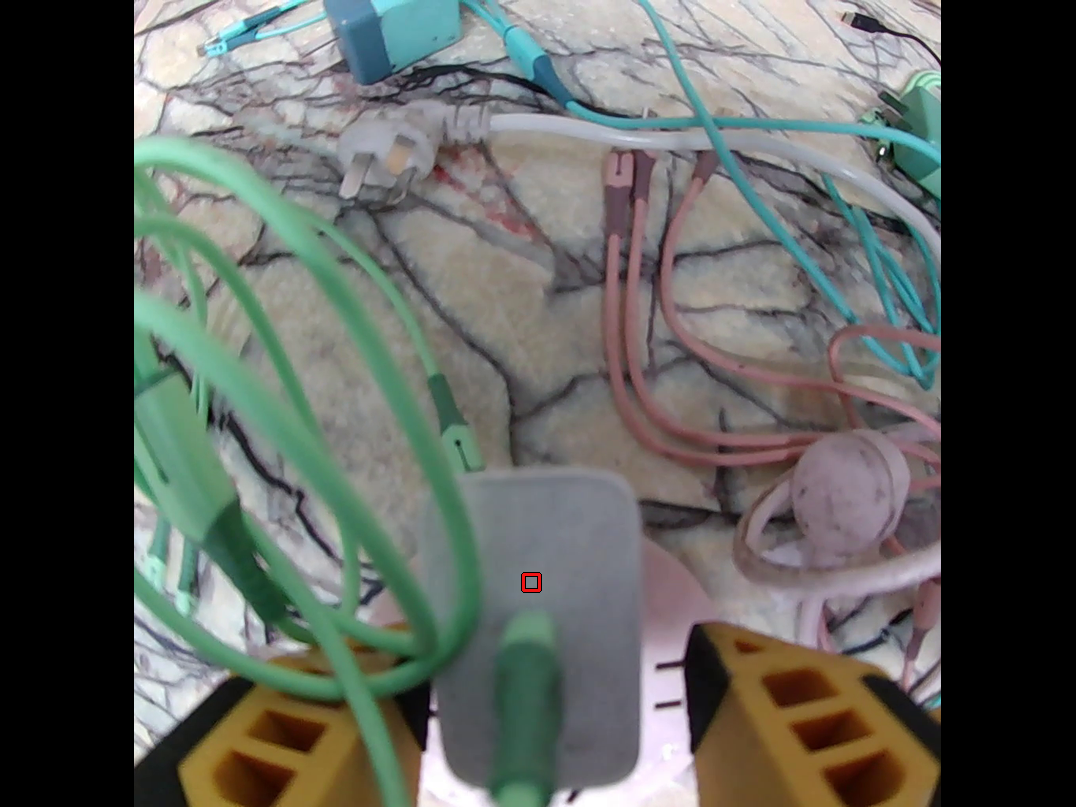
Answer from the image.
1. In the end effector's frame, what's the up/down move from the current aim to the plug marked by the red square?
0.9 inches up
